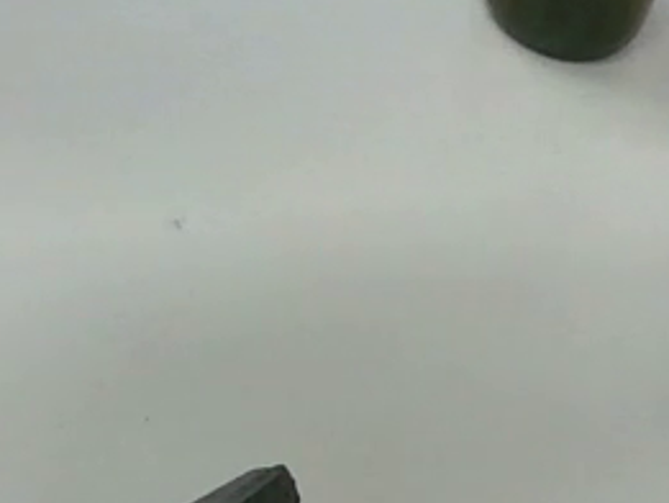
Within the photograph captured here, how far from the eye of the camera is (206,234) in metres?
0.400

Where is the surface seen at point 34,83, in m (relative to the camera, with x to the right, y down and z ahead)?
(-0.100, -0.057, 0.433)

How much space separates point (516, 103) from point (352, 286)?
0.118 meters

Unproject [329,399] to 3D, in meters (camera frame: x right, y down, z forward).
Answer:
(-0.001, 0.047, 0.364)

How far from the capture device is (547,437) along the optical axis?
0.362m

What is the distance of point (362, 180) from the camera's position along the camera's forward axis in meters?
0.423

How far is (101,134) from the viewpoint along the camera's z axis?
1.387 feet

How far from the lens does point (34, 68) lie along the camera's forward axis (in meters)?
0.438

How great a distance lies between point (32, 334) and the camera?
370mm

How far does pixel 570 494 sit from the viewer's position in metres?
0.349

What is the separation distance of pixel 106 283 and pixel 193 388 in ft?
0.156

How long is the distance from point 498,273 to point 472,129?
0.071 m

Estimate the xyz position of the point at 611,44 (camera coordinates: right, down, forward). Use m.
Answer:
(0.117, -0.089, 0.469)

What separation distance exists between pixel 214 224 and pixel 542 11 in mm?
163

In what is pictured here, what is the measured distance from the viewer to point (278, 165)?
1.387ft

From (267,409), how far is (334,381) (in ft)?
0.076

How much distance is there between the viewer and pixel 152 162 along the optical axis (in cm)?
41.8

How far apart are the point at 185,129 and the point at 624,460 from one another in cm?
19.6
